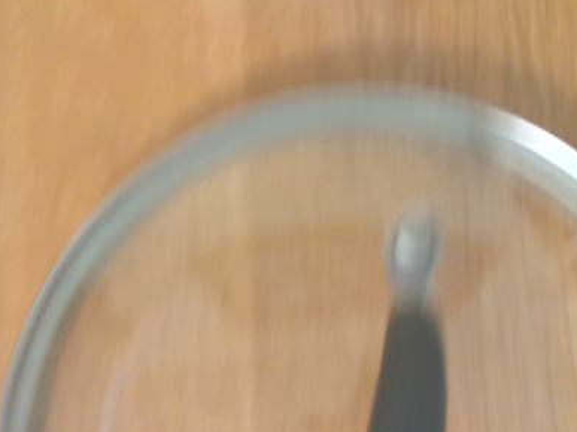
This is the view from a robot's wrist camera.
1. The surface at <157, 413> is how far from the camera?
Approx. 9.9 inches.
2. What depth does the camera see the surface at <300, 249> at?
Approx. 10.0 inches.
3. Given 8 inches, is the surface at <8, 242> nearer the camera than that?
Nope.
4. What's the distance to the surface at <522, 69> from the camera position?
Approx. 9.9 inches.
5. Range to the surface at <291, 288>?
Approx. 10.0 inches.
